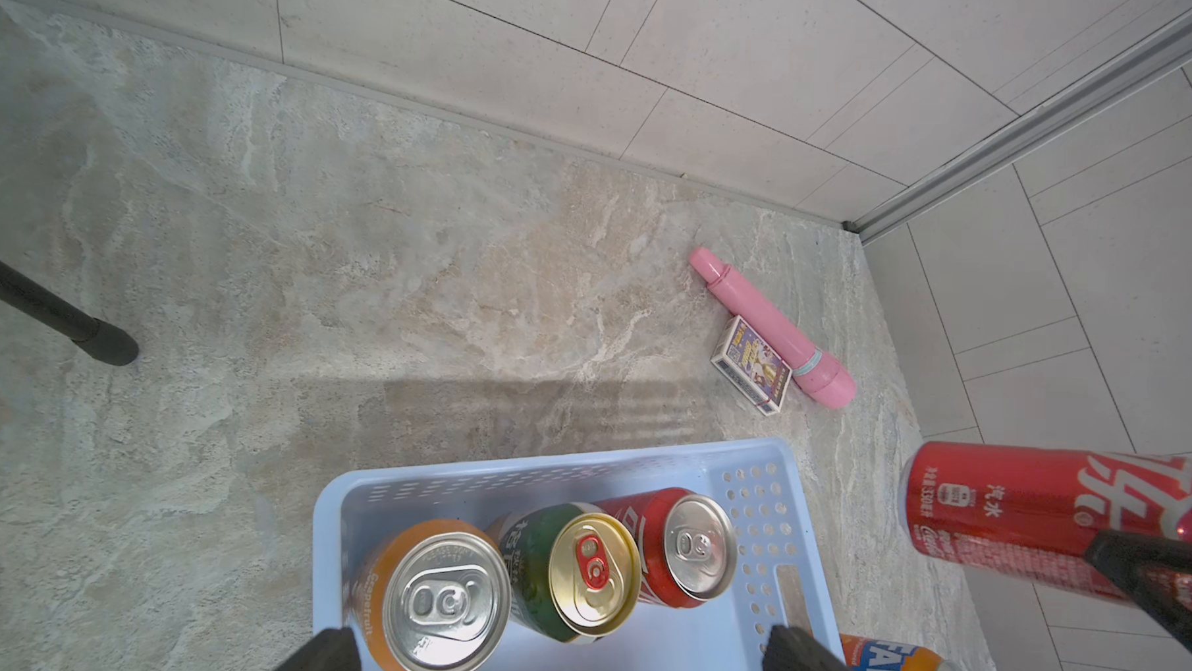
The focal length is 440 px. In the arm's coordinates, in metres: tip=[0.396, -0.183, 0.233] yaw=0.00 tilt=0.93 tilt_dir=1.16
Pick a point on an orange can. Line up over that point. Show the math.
Orange can: pixel (431, 598)
Going straight down, the gripper lands at: (448, 607)
Gap right in the image ≈ -0.007 m
Gap up in the image ≈ 0.003 m
Image right, in the arm's axes = (cos(yaw), sin(yaw)) = (cos(0.00), sin(0.00)) = (1.000, 0.000)
Image up, in the arm's axes = (-sin(yaw), cos(yaw)) = (0.000, 1.000)
Move = gap right · image right + gap up · image up = -0.007 · (1.000, 0.000) + 0.003 · (0.000, 1.000) = (-0.007, 0.003) m
New position = tip + move = (0.396, -0.183) + (-0.007, 0.003) = (0.389, -0.180) m
Length of the move = √((-0.007)² + 0.003²) = 0.008 m
Lined up before the move (within 0.02 m)? 0.008 < 0.02, so yes
